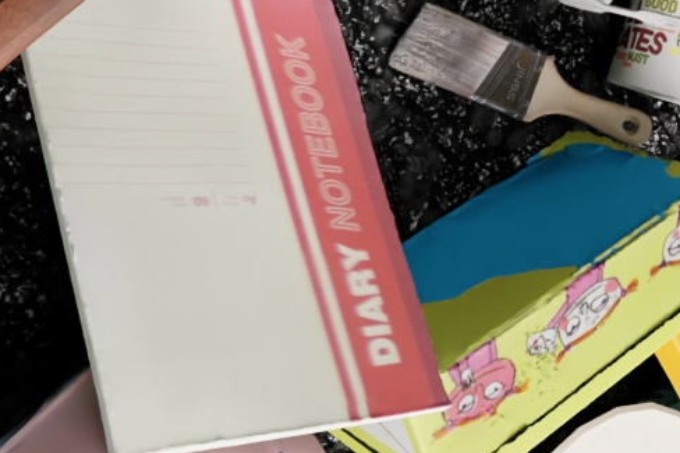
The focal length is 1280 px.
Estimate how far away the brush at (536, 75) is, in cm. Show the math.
Edges: (401, 34), (650, 135)
True size across the view ≈ 14.1 cm
Apparent size = √((650 − 401)² + (135 − 34)²) = 269 px
Depth = focal length × true size ÷ apparent size = 1280 × 14.1 ÷ 269 = 67.1 cm
